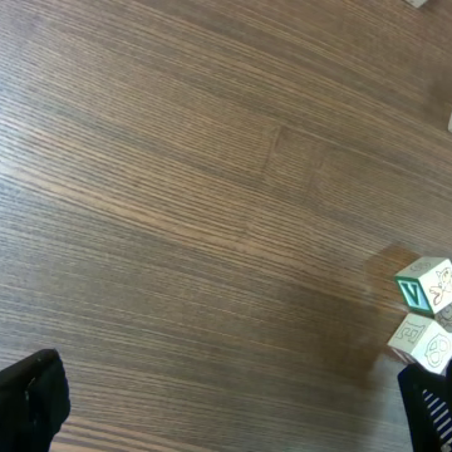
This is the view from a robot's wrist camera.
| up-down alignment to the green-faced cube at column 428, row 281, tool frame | 8.7 centimetres down |
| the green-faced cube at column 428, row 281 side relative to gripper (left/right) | Right |
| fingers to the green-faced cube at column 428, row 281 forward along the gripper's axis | 16.8 centimetres |
